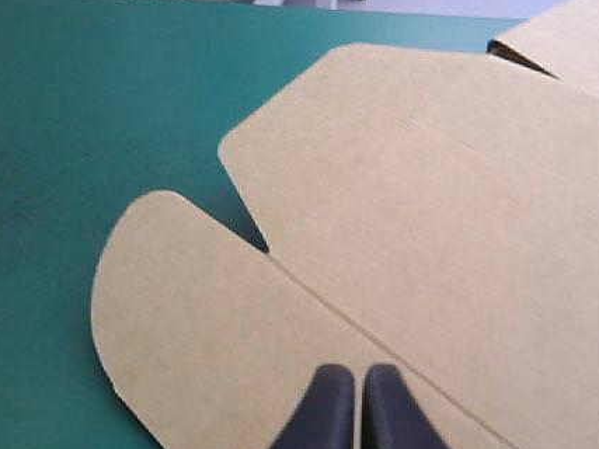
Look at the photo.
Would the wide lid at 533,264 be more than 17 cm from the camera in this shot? Yep
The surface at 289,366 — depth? 31.7 cm
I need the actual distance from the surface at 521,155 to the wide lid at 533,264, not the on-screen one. 6.9 cm
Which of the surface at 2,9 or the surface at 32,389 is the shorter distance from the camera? The surface at 32,389
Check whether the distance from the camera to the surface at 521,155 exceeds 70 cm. Nope
